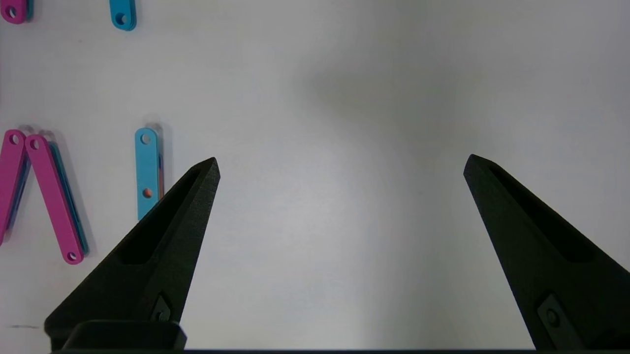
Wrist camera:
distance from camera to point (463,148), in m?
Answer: 0.275 meters.
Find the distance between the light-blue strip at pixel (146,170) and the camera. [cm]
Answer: 29.1 centimeters.
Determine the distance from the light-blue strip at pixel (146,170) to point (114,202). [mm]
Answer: 56 millimeters.
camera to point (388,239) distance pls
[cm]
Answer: 29.4 centimeters.
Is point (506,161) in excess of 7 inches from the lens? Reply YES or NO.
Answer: YES.
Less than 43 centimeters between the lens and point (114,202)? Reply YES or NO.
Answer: YES.
